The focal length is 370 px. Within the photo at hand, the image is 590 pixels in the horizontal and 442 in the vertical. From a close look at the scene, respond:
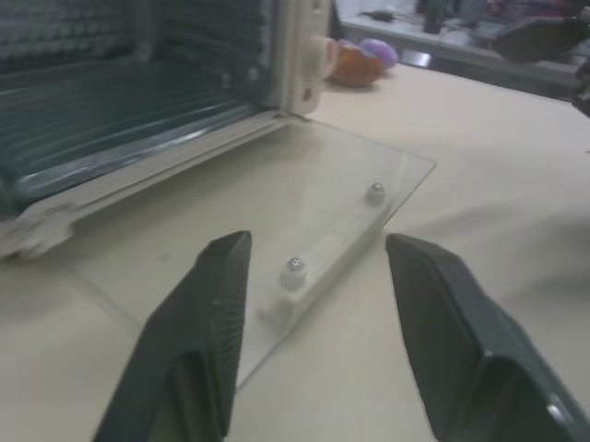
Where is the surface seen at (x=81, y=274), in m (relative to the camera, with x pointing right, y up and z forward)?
(-0.115, -0.028, 0.193)

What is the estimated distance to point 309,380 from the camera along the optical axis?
16.0cm

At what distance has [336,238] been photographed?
0.236m

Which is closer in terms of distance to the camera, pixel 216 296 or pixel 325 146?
pixel 216 296

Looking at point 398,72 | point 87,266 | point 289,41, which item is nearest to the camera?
point 87,266

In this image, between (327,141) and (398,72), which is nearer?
(327,141)

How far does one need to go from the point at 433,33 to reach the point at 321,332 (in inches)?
48.16

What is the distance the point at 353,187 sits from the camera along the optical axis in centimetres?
29.6

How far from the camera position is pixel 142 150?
0.244m

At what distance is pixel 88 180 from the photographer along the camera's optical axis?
21.0 centimetres

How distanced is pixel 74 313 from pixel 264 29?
0.280 m

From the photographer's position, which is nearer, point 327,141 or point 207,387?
point 207,387

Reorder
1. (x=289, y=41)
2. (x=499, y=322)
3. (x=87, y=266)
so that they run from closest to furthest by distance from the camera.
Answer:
1. (x=499, y=322)
2. (x=87, y=266)
3. (x=289, y=41)

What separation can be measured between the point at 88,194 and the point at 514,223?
30.2 cm

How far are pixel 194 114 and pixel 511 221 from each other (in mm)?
272

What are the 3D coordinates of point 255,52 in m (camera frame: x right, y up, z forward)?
(-0.037, 0.161, 0.342)

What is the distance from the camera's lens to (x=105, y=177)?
0.214 metres

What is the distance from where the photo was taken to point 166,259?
0.686 ft

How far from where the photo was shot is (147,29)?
399mm

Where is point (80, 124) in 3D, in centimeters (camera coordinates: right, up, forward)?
(-15.7, 7.2, 26.4)

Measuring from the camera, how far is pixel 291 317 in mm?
183

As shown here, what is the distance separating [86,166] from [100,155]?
0.052 feet
